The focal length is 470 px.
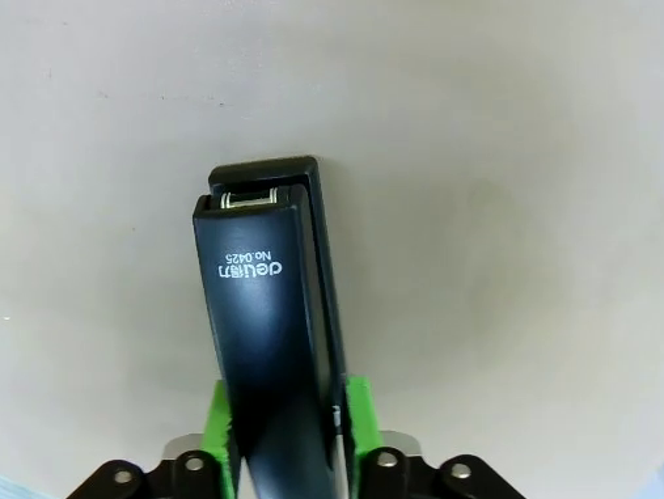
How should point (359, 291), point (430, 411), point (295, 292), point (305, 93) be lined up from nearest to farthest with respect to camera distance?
point (295, 292) < point (305, 93) < point (359, 291) < point (430, 411)

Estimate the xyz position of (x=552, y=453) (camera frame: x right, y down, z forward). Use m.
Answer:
(0.114, 0.103, 0.211)

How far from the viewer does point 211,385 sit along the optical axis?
19.2cm

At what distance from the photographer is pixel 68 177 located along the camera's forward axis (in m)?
0.145

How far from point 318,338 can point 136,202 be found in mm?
80

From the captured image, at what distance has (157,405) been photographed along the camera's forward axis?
0.201 meters

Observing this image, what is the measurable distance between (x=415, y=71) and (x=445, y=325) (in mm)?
91

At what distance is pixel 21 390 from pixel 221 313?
17.9 centimetres

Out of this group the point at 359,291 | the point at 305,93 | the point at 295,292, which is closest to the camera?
the point at 295,292

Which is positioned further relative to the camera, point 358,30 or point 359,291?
point 359,291

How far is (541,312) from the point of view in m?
0.166

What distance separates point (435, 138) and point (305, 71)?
0.042m

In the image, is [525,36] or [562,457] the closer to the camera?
[525,36]

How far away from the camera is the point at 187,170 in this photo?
0.469 feet

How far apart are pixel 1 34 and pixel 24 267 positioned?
9.3 cm

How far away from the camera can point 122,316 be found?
0.175m

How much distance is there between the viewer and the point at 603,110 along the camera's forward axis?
127 millimetres

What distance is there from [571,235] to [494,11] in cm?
7.8

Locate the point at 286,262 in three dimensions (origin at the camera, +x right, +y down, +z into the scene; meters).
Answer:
(-0.010, 0.003, 0.107)

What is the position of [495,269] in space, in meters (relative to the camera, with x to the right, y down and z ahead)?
(0.056, 0.007, 0.157)

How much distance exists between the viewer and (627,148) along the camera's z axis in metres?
0.133

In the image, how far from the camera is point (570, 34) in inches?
4.60

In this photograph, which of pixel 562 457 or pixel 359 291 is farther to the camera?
pixel 562 457
